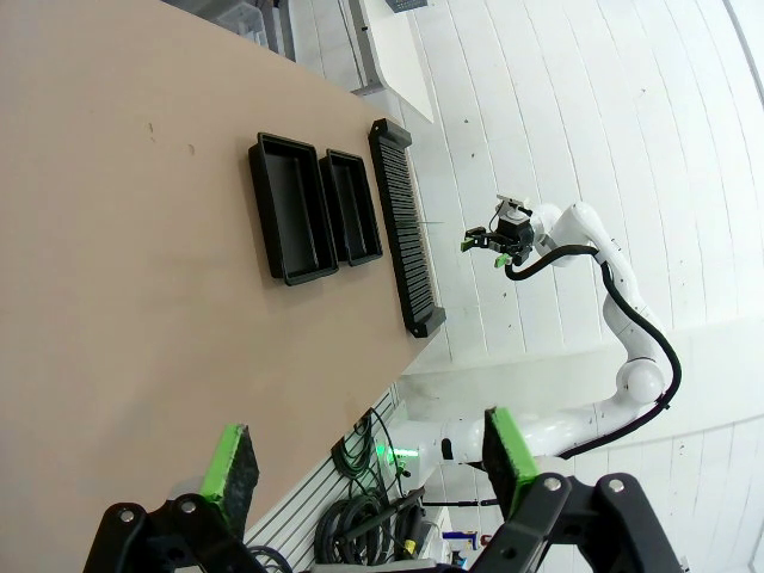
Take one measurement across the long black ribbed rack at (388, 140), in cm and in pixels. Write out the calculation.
Actual size ≈ 47.2 cm
Edges: (386, 119), (428, 336)
Size in pixels = sqrt((428 - 386)^2 + (336 - 119)^2) = 221 px
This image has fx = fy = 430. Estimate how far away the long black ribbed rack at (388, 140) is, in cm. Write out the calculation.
Distance from the camera = focal length * actual size / size in pixels = 430 * 47.2 / 221 = 91.8 cm
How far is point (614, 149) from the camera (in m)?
1.691
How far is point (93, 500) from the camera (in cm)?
24.8
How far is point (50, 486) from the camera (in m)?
0.218
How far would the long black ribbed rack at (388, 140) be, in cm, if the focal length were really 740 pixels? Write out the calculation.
Distance from the camera = focal length * actual size / size in pixels = 740 * 47.2 / 221 = 158.0 cm
